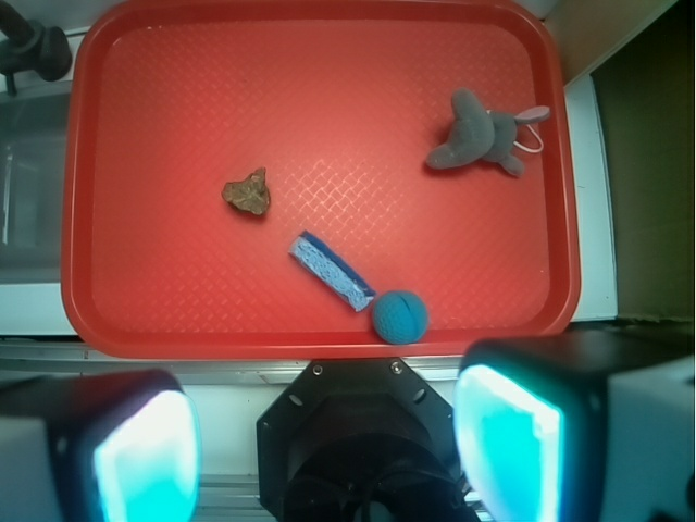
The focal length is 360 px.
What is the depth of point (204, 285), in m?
0.278
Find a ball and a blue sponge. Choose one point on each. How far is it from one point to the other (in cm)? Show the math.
Ball: at (399, 317), depth ≈ 25.3 cm
Blue sponge: at (330, 270), depth ≈ 25.5 cm
Offset in the image plane ≈ 5.9 cm
Depth offset = 25.5 - 25.3 = 0.2 cm
Straight-line distance = sqrt(offset in the image plane^2 + depth offset^2) = sqrt(5.9^2 + 0.2^2) = 5.9 cm
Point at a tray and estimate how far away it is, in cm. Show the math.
Position in the image: (163, 317)
Edges: (66, 179), (571, 179)
Apparent size = 571 - 66 = 505 px
Actual size ≈ 39.6 cm
Depth = focal length * actual size / apparent size = 360 * 39.6 / 505 = 28.2 cm
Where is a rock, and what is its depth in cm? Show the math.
Position in the image: (246, 194)
Edges: (242, 179), (259, 217)
Apparent size = sqrt((259 - 242)^2 + (217 - 179)^2) = 42 px
Actual size ≈ 2.9 cm
Depth = focal length * actual size / apparent size = 360 * 2.9 / 42 = 24.9 cm
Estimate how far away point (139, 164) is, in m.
0.280
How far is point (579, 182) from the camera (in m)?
0.299
